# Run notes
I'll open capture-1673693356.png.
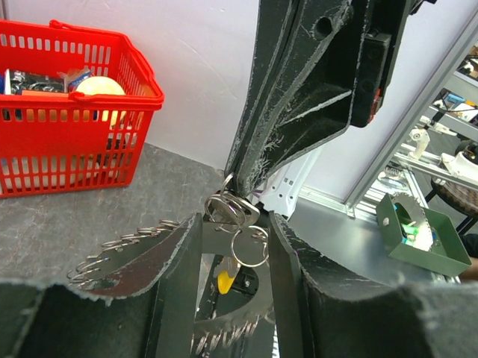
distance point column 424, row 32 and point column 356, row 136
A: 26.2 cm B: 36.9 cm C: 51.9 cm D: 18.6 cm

A

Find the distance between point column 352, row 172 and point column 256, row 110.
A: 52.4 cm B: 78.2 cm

B

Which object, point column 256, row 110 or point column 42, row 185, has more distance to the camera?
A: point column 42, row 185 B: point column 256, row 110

A

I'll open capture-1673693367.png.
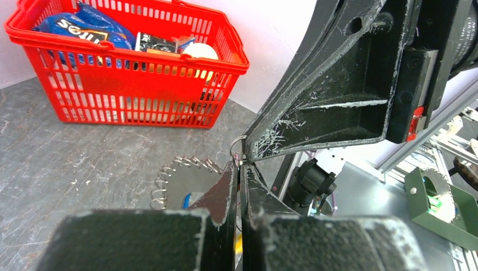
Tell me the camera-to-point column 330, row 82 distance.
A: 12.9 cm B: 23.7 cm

A

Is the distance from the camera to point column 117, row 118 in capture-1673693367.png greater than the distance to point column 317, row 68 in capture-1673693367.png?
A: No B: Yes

B

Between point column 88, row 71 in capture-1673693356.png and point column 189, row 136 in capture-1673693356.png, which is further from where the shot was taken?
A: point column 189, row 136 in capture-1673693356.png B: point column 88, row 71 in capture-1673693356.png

A

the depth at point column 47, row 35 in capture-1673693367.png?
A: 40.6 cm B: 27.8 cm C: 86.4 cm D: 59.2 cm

A

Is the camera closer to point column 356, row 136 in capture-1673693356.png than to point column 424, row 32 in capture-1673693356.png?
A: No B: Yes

A

